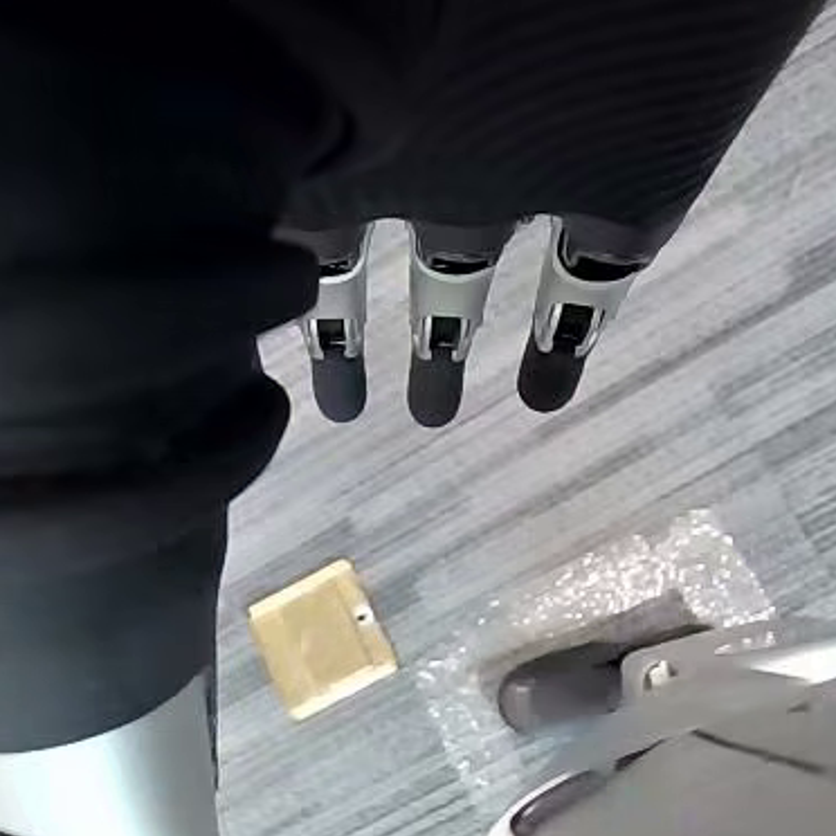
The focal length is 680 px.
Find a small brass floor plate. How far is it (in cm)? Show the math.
Position in the image: (322, 643)
Edges: (293, 585), (349, 695)
Size in pixels = √((349 − 293)² + (695 − 585)²) = 123 px
Real size ≈ 11.2 cm
Depth = focal length × real size / size in pixels = 680 × 11.2 / 123 = 61.9 cm
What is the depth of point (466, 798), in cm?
58.3
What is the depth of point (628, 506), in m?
0.574
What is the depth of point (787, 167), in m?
0.575
